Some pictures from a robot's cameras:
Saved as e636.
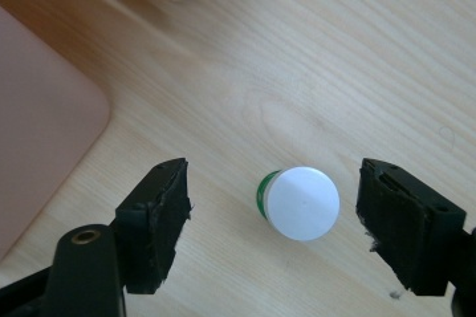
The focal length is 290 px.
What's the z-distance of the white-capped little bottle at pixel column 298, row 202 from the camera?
Depth: 15.3 centimeters.
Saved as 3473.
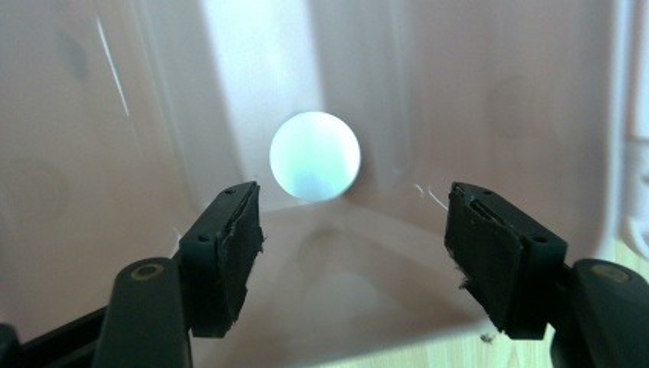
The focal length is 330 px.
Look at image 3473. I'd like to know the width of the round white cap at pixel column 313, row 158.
It's about 3.9 centimeters across.
